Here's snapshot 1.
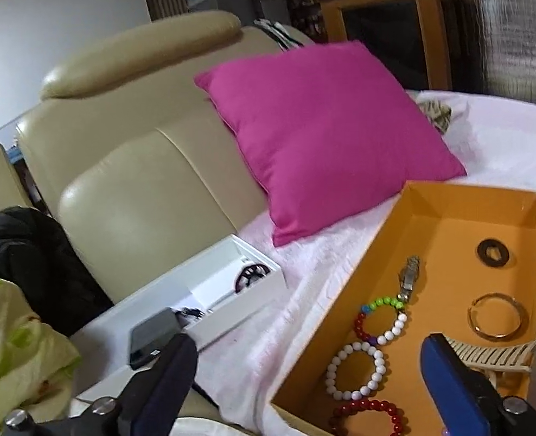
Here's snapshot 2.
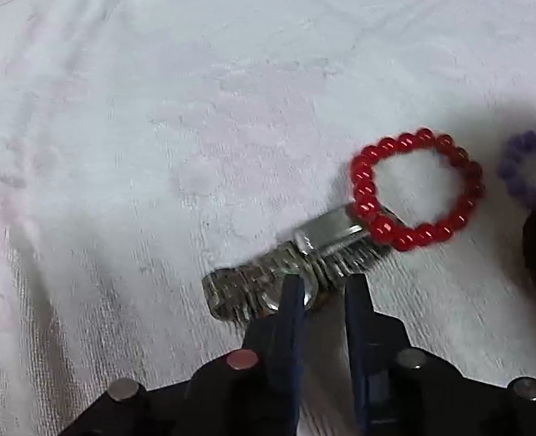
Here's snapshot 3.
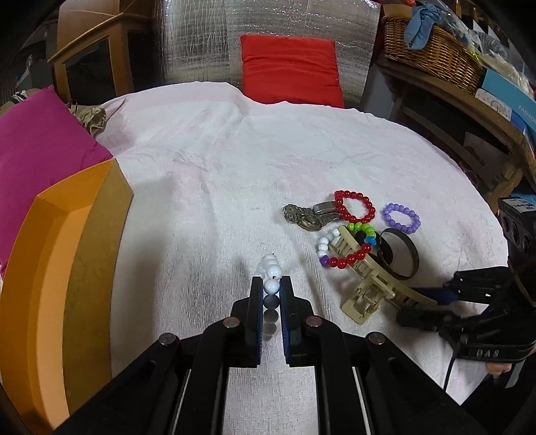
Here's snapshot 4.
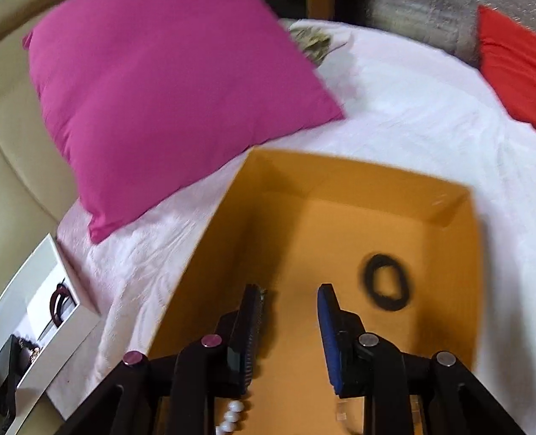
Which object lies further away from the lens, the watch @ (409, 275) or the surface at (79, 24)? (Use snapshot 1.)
the surface at (79, 24)
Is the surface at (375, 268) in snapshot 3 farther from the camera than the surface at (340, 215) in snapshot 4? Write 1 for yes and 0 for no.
0
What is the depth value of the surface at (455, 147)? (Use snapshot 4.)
305 mm
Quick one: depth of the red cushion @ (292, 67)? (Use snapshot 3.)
603 mm
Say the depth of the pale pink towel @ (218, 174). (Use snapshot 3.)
275 mm
